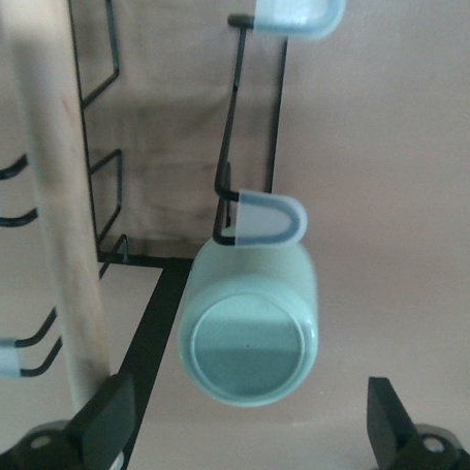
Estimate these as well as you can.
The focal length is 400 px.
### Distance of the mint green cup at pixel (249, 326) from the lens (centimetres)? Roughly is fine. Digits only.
18

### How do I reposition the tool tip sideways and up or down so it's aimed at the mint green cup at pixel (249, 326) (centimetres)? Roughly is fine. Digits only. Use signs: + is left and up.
+0, +2

